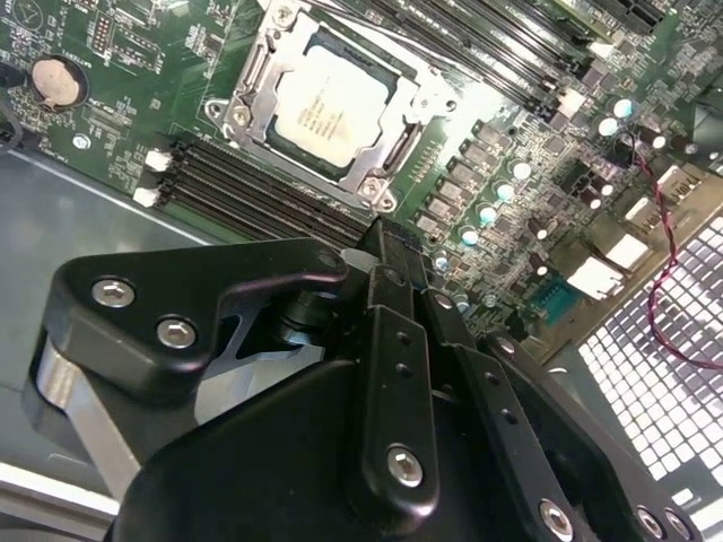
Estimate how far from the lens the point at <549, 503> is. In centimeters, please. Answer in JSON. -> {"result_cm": 6.9}
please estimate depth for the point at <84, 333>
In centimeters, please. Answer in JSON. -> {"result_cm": 6.7}
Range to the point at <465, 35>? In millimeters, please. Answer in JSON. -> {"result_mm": 191}
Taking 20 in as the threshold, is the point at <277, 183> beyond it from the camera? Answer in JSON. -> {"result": false}
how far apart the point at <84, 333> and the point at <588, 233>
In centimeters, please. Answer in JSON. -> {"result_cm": 23.2}
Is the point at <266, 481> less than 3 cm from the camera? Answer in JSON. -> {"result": false}
